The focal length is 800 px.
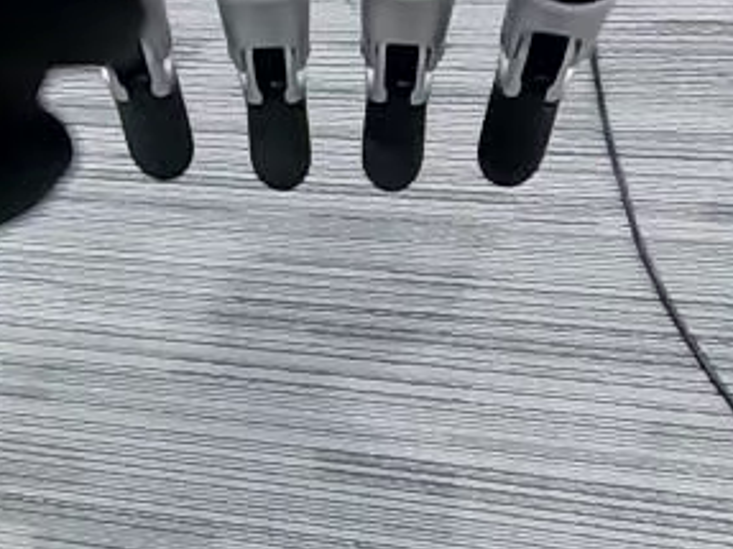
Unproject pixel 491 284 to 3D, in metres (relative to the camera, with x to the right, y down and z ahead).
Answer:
(0.094, 0.008, 0.613)

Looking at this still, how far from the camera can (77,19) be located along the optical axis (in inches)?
2.55

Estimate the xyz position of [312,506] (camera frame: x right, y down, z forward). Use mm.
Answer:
(-39, 168, 569)

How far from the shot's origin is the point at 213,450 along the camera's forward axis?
0.588 m

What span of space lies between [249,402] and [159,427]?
0.071 meters

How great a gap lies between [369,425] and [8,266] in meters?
0.329

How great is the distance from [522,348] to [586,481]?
10.3 cm

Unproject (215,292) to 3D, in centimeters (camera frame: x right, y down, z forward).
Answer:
(-11.9, 1.4, 63.1)

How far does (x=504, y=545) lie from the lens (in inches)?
21.65

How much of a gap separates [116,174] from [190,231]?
0.088 metres

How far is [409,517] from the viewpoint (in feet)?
1.841

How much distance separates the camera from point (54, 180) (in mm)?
70

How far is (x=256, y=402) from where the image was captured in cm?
59.7

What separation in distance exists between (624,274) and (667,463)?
0.457 ft

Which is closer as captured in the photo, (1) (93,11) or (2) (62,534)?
(1) (93,11)

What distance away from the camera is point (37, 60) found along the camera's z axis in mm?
64

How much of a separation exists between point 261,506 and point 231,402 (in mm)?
81

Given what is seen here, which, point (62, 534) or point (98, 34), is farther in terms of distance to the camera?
point (62, 534)

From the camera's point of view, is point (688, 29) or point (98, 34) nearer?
point (98, 34)

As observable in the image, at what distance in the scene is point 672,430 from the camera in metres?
0.565

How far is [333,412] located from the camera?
0.589 meters
